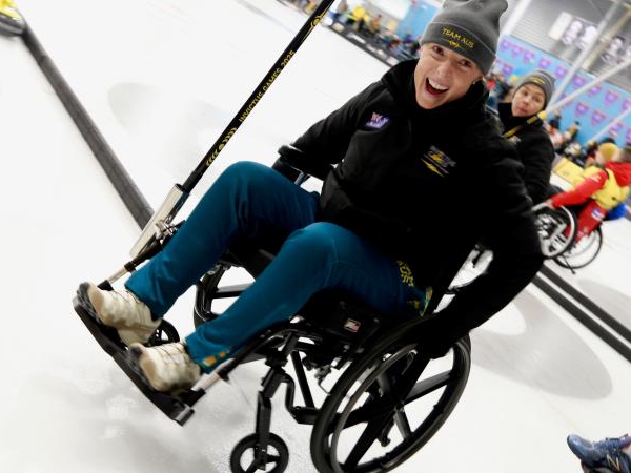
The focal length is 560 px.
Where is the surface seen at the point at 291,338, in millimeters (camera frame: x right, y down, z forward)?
(-60, 264, 1449)

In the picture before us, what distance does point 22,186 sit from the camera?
7.95 feet

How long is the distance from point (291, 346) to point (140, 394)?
0.55 metres

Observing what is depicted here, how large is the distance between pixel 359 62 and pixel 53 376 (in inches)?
445

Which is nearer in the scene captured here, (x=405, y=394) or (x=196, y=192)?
(x=405, y=394)

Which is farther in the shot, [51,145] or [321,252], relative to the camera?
[51,145]

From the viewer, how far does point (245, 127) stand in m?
4.62

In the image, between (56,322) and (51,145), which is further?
(51,145)

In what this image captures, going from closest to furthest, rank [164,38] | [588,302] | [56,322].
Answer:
[56,322], [588,302], [164,38]

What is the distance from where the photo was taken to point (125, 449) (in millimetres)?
1482

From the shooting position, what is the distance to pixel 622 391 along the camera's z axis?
3399 mm

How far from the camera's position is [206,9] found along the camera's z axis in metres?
9.65

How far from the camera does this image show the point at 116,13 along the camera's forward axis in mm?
6339

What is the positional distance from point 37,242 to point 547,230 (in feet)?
14.4

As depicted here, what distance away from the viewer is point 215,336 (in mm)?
1392

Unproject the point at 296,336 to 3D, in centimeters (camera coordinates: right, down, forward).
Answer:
(-5, 26, 145)

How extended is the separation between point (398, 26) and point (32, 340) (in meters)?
19.2

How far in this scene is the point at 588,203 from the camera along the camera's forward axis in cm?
492

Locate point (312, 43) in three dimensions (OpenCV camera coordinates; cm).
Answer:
(-5, -398, 1157)

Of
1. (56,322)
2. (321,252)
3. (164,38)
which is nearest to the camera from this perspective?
(321,252)

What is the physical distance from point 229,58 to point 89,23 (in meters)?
1.65

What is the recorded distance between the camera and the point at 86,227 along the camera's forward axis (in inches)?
94.6

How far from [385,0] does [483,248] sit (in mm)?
17650
